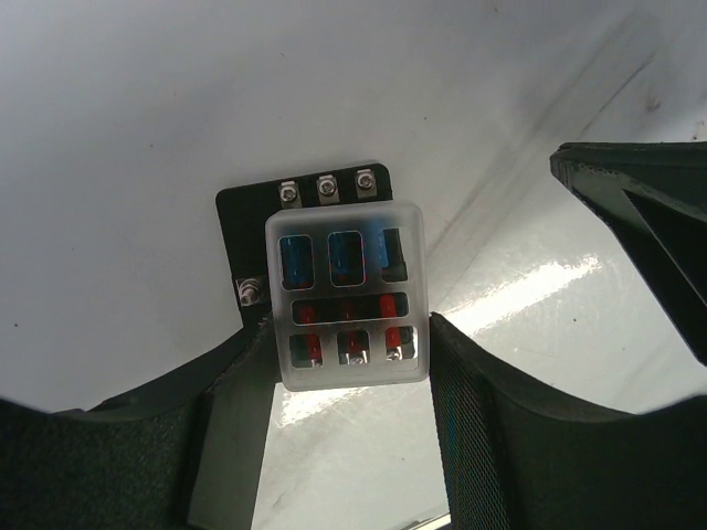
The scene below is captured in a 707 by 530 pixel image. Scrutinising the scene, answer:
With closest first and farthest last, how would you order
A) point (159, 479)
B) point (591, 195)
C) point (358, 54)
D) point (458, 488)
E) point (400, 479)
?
point (159, 479)
point (458, 488)
point (591, 195)
point (358, 54)
point (400, 479)

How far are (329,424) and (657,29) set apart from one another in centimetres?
21.3

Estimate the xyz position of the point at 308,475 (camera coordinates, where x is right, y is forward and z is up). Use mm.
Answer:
(-21, 204, -99)

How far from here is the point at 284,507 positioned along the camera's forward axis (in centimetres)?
20.8

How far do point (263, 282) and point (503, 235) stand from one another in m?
0.103

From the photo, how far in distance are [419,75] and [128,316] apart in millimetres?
158

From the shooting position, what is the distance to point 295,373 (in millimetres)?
143

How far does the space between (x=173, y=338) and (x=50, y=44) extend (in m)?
0.125

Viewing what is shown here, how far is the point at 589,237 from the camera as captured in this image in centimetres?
18.4

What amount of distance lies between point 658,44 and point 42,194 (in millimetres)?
255

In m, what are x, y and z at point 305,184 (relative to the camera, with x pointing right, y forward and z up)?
(-0.019, 0.171, 0.032)

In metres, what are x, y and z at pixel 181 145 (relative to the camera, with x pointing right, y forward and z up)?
(-0.069, 0.172, 0.049)

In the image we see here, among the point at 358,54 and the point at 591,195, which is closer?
the point at 591,195

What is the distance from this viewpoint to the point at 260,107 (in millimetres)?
170

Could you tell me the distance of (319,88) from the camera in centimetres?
16.9

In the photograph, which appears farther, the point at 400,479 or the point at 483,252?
the point at 400,479

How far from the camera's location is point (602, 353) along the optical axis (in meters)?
0.195

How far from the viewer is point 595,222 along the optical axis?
18.3 cm

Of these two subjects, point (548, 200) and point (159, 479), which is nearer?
point (159, 479)

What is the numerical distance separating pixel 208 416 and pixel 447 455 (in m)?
0.065

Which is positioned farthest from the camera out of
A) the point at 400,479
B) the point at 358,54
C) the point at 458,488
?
the point at 400,479

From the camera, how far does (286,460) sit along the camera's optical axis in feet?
0.665

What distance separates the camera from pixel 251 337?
11.7 cm
